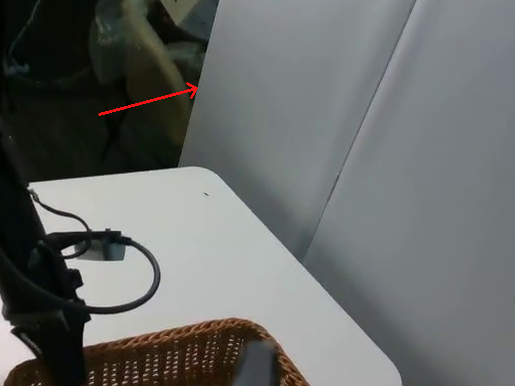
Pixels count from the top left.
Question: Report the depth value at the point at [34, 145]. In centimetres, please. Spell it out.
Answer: two hundred thirty-four centimetres

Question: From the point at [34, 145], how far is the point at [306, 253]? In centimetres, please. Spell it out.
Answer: one hundred sixty-four centimetres

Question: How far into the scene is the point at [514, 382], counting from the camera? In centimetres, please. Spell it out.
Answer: seventy-four centimetres

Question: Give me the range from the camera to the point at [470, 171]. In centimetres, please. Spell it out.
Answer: seventy-six centimetres

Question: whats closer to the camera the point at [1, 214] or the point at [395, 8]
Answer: the point at [1, 214]

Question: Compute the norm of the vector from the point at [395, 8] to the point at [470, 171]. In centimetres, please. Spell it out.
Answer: twenty-three centimetres

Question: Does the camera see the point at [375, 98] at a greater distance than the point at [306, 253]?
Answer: no

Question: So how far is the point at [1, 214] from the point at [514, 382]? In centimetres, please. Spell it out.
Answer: fifty-nine centimetres

